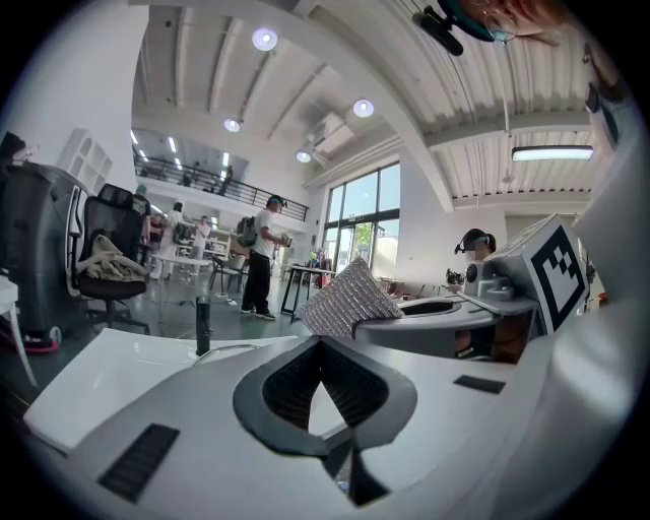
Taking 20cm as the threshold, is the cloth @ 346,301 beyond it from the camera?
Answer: nope
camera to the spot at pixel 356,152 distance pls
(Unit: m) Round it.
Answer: 4.62m
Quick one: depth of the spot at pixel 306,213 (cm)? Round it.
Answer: 706cm
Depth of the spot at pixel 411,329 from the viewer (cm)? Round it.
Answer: 9cm
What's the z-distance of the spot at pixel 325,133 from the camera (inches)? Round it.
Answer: 161in
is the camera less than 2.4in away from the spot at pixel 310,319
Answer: nope
